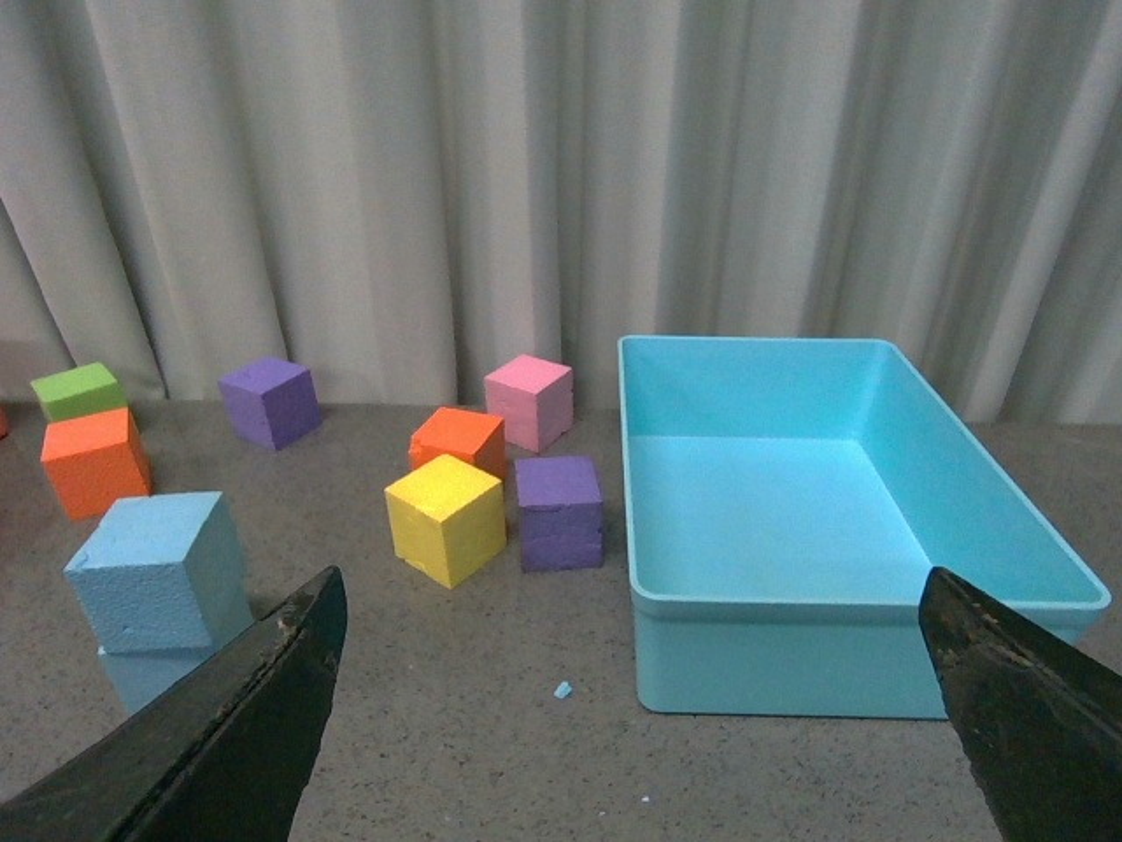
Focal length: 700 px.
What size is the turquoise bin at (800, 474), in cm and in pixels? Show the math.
True size ≈ 27.8 cm
Opposite edges: (628, 524), (1056, 531)
Apparent size = √((1056 − 628)² + (531 − 524)²) = 428 px
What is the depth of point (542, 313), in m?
0.686
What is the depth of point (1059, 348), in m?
0.702
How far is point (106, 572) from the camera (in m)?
0.335
